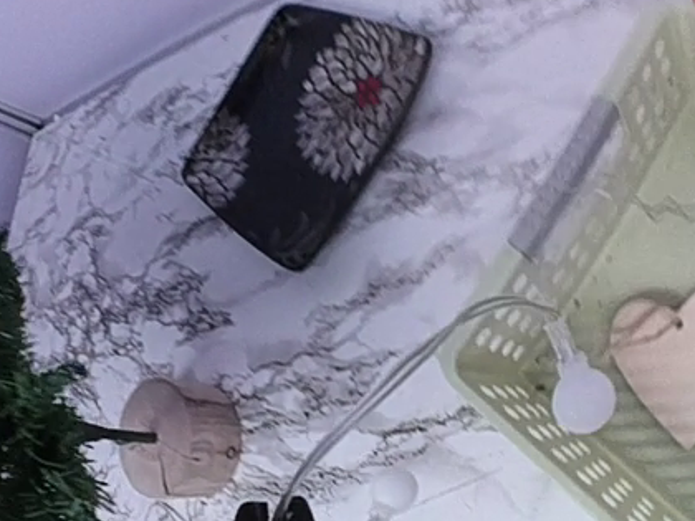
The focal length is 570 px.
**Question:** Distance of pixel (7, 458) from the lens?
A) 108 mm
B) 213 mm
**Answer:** B

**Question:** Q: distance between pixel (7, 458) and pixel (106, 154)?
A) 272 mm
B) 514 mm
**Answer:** B

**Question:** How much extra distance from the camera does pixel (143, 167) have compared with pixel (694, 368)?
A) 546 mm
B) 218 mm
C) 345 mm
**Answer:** C

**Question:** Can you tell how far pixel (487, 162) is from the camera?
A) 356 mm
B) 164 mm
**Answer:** A

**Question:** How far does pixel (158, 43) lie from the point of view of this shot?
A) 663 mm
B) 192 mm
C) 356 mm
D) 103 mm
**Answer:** A

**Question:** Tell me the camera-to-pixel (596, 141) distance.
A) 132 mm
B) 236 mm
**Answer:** B

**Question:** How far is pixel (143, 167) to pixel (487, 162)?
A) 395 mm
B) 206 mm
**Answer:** A

